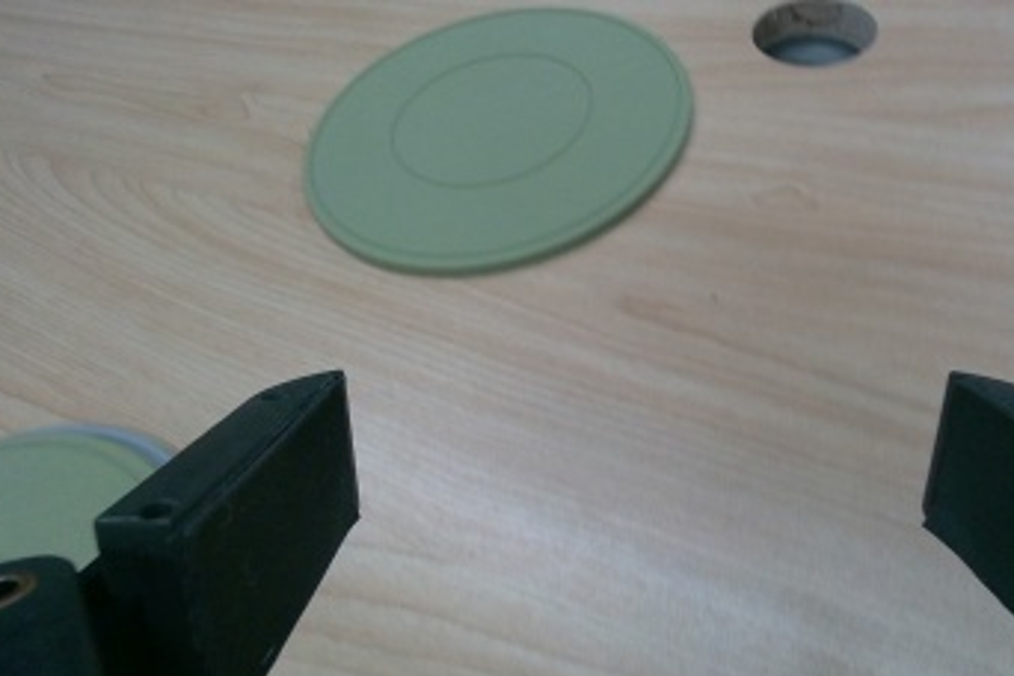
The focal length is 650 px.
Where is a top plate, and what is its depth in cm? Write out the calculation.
Position in the image: (502, 134)
Opposite edges: (313, 202), (687, 77)
Apparent size = √((687 - 313)² + (202 - 77)²) = 394 px
True size ≈ 15.8 cm
Distance from the camera = focal length × true size / apparent size = 650 × 15.8 / 394 = 26.1 cm
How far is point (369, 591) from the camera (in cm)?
16.9
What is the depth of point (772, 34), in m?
0.285
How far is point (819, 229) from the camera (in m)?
0.211
